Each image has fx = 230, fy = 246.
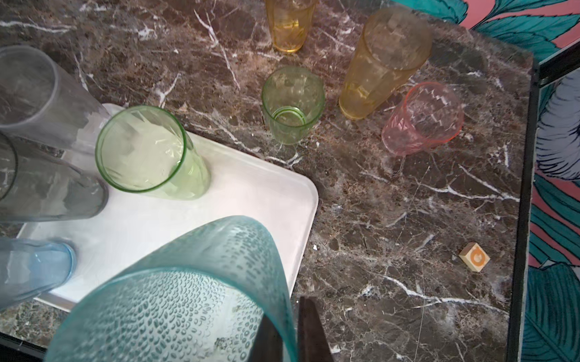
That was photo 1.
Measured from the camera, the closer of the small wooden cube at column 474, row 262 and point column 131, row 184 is point column 131, row 184.
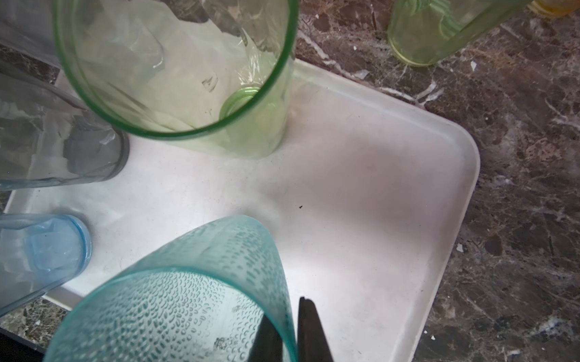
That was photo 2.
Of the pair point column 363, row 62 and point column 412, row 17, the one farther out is point column 363, row 62.
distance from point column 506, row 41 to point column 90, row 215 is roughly 418 mm
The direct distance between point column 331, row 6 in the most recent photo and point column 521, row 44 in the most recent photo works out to 177 mm.
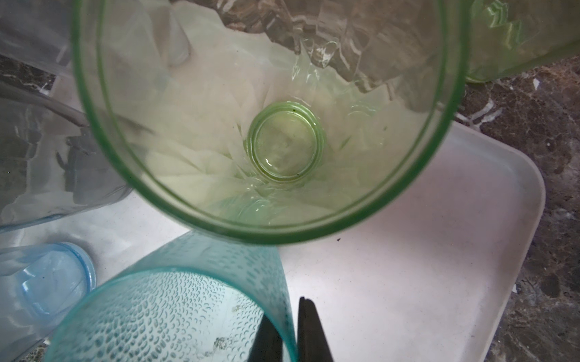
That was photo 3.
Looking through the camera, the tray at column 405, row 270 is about 186 mm away.
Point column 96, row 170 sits 139 mm from the camera.
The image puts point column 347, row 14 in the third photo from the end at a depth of 440 mm.
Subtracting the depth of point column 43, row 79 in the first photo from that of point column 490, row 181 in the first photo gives 160 mm.
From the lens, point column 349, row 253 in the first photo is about 356 mm away.
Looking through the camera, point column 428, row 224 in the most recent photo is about 186 mm away.
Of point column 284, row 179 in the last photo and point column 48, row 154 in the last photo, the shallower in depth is point column 48, row 154 in the last photo.
